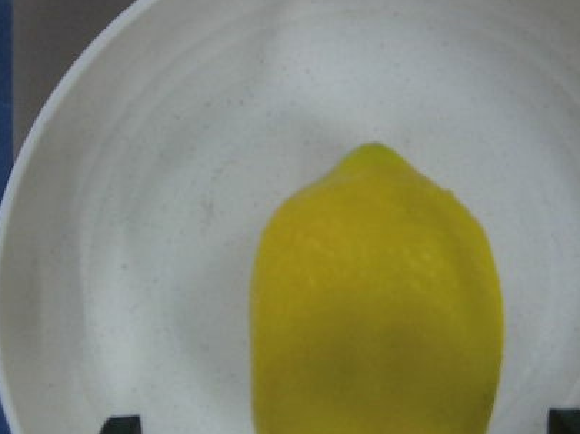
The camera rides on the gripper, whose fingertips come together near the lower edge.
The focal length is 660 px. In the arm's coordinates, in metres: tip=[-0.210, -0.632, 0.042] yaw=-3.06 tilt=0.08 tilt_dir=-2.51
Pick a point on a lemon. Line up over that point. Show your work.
Lemon: pixel (379, 324)
Going straight down, the gripper lands at: (340, 427)
Error right in the picture ≈ 0.005 m
Error up in the picture ≈ 0.032 m
Picture right, in the arm's axes = (cos(yaw), sin(yaw)) = (cos(-3.06), sin(-3.06)) = (-0.997, -0.082)
Picture up, in the arm's axes = (-sin(yaw), cos(yaw)) = (0.082, -0.997)
Move = error right · picture right + error up · picture up = 0.005 · (-0.997, -0.082) + 0.032 · (0.082, -0.997) = (-0.002, -0.032) m
Goal = tip + move = (-0.210, -0.632) + (-0.002, -0.032) = (-0.212, -0.664) m
Distance to move = √((-0.002)² + (-0.032)²) = 0.032 m
Lined up before the move (within 0.02 m)? 0.032 ≥ 0.02, so no
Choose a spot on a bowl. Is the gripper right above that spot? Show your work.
Bowl: pixel (446, 42)
Going straight down, the gripper lands at: (340, 427)
Error right in the picture ≈ 0.034 m
Error up in the picture ≈ 0.096 m
Picture right, in the arm's axes = (cos(yaw), sin(yaw)) = (cos(-3.06), sin(-3.06)) = (-0.997, -0.082)
Picture up, in the arm's axes = (-sin(yaw), cos(yaw)) = (0.082, -0.997)
Move = error right · picture right + error up · picture up = 0.034 · (-0.997, -0.082) + 0.096 · (0.082, -0.997) = (-0.026, -0.099) m
Goal = tip + move = (-0.210, -0.632) + (-0.026, -0.099) = (-0.236, -0.731) m
Distance to move = √((-0.026)² + (-0.099)²) = 0.102 m
Lined up (within 0.02 m)? 0.102 ≥ 0.02, so no
